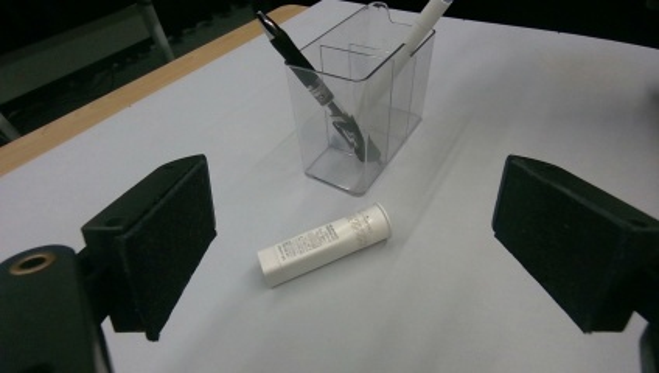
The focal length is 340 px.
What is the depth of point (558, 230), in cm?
7.6
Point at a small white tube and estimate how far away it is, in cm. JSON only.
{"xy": [303, 252], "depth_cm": 21.5}
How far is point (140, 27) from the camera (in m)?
1.617
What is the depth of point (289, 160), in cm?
31.0
